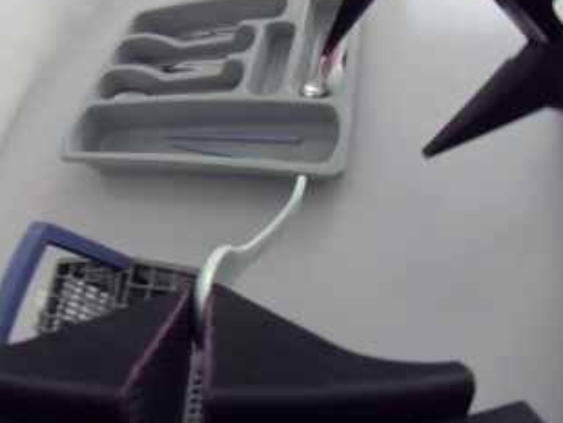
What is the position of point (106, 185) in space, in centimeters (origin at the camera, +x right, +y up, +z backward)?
(-22.7, 3.3, -50.4)

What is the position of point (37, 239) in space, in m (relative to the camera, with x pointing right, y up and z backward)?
(-0.140, -0.018, -0.209)

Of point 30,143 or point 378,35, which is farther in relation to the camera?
point 30,143

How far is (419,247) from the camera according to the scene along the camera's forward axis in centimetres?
35.9

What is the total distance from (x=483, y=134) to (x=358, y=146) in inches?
9.98

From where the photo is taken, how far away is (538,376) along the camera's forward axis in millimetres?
277

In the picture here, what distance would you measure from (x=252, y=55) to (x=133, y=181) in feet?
0.70

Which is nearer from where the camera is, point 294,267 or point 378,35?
point 294,267

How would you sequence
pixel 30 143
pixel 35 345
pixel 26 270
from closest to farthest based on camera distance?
pixel 35 345, pixel 26 270, pixel 30 143

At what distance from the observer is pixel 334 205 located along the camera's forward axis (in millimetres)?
402

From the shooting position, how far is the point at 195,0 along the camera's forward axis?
0.54 metres

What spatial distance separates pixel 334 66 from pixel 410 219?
0.695 ft

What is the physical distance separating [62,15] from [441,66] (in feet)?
2.67

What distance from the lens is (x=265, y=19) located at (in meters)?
0.54

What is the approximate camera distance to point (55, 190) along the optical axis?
1.752 feet

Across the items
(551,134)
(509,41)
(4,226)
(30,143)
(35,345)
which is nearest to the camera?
(35,345)

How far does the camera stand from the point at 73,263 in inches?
12.08

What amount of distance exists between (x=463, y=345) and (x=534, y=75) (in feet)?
0.77

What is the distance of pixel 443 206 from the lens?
1.208 feet

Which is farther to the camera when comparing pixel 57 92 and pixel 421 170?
pixel 57 92

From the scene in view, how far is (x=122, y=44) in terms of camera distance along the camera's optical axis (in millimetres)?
545

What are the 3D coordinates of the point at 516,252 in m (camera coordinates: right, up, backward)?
(0.213, -0.039, -0.329)

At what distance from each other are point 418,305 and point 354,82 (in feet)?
0.77
